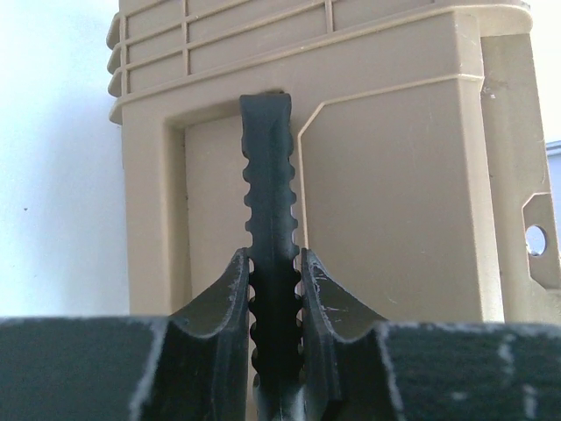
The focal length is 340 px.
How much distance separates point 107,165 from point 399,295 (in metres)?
0.366

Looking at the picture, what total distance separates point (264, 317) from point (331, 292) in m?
0.033

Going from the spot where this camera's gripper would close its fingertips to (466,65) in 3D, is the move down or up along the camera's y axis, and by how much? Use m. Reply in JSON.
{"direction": "up", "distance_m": 0.082}

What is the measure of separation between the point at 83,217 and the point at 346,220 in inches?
13.02

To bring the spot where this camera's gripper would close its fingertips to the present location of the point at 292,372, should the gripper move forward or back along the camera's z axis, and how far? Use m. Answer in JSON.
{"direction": "back", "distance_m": 0.039}

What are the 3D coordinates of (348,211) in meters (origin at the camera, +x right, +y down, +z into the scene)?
(0.031, -0.001, 0.166)

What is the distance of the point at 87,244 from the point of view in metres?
0.380

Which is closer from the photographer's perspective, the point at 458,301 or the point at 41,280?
the point at 458,301

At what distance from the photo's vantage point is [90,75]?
0.395 m

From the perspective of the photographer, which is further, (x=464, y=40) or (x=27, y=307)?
(x=27, y=307)

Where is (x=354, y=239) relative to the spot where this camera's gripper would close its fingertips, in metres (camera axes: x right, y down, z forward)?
(0.036, -0.005, 0.016)

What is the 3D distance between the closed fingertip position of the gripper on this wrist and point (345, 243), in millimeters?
37

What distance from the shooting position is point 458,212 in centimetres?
14.7

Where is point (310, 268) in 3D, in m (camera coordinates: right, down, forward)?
(0.009, 0.018, 0.113)

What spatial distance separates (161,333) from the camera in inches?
1.45

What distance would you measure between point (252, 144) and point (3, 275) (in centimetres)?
35.1

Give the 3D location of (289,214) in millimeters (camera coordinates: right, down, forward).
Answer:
(2, 0, 117)

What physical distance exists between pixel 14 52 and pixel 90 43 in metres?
0.076

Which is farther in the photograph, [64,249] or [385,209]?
[64,249]

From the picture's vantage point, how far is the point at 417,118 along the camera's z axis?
15.4 centimetres

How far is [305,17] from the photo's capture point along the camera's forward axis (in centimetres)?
18.1

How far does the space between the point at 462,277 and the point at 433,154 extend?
5.5cm

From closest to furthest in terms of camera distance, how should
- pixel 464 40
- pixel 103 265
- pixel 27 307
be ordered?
pixel 464 40 → pixel 27 307 → pixel 103 265

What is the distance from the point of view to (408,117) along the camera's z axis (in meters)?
0.156

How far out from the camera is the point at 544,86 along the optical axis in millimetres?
625

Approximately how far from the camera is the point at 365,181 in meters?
0.163

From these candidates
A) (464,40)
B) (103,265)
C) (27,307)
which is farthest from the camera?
(103,265)
